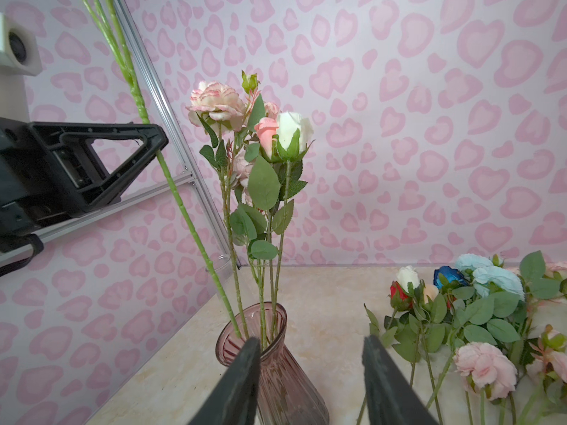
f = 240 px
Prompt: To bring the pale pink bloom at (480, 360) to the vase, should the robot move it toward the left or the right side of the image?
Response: left

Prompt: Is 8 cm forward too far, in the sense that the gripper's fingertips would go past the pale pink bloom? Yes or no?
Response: no

